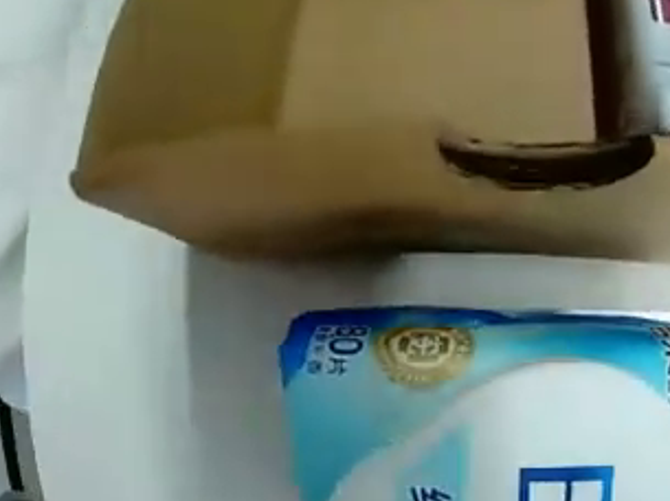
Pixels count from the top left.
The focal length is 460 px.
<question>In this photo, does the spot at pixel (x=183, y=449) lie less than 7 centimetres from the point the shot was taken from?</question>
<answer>nope</answer>
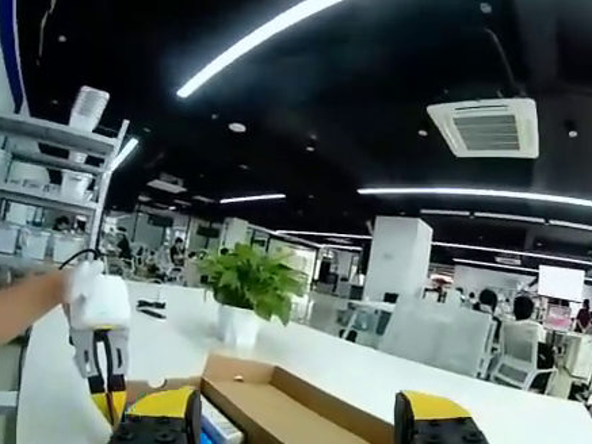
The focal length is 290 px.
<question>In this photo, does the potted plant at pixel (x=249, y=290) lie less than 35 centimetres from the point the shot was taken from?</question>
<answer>nope</answer>
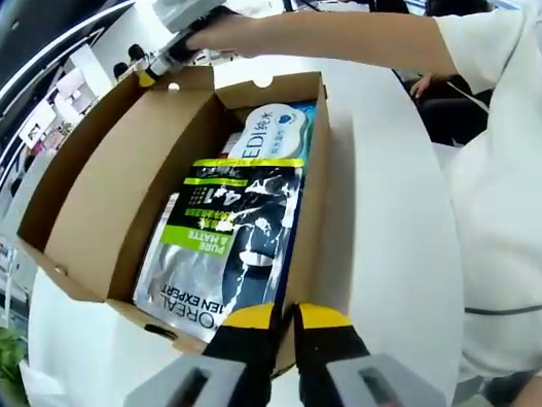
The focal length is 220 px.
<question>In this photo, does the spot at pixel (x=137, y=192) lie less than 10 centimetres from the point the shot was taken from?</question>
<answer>nope</answer>
